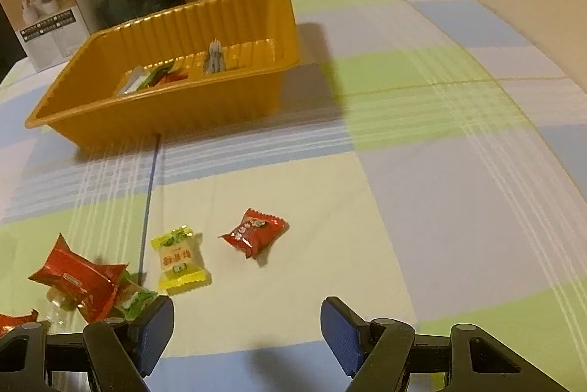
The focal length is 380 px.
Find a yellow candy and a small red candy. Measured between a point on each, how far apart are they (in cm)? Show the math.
Yellow candy: at (177, 261), depth ≈ 24.7 cm
Small red candy: at (253, 237), depth ≈ 24.1 cm
Difference across the image ≈ 5.3 cm
Depth difference = 24.7 - 24.1 = 0.6 cm
Distance = sqrt(difference across the image^2 + depth difference^2) = sqrt(5.3^2 + 0.6^2) = 5.3 cm
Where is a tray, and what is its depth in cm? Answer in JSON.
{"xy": [173, 108], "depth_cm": 31.8}
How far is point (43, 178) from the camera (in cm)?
36.2
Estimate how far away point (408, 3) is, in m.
0.444
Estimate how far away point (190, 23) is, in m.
0.426
